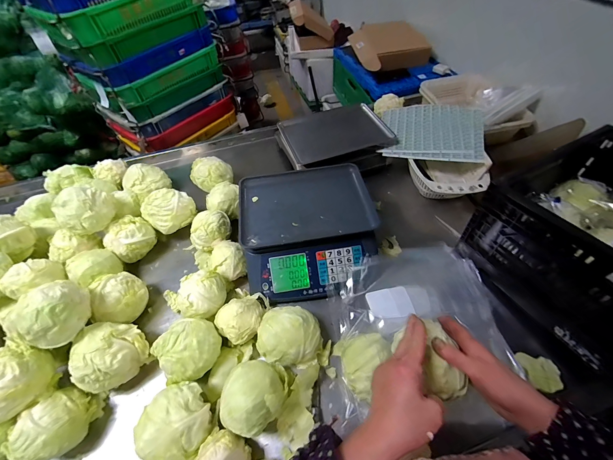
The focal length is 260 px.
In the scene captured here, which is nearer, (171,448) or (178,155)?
(171,448)

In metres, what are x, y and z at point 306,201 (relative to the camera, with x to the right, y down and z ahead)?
(0.001, -0.075, 0.694)

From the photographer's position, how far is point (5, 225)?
623 mm

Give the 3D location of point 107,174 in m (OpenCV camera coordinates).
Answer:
(-0.644, -0.178, 0.854)

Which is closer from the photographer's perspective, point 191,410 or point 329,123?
point 191,410

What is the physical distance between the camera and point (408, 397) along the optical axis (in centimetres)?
28.2

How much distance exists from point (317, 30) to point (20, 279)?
1.94 m

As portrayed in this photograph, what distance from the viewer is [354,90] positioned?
130.9 cm

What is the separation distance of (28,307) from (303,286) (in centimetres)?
50.9

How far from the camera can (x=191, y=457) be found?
16.84 inches

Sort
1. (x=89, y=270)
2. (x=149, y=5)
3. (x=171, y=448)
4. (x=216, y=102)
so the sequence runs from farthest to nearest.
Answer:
(x=216, y=102) > (x=149, y=5) > (x=89, y=270) > (x=171, y=448)

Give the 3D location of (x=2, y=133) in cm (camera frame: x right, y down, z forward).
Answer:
(-180.0, -57.0, 156.3)

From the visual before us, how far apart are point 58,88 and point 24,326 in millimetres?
1627

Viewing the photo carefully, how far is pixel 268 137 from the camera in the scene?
1.03 meters

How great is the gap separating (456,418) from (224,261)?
62.8cm

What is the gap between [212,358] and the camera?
0.53m

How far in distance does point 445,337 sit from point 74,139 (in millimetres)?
2253

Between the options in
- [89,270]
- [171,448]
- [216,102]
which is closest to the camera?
[171,448]

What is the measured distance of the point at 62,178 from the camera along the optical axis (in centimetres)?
81.9

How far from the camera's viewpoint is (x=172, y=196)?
71.8cm

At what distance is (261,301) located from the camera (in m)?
0.62

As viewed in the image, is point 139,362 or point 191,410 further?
point 139,362

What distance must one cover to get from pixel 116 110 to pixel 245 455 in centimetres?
129.2
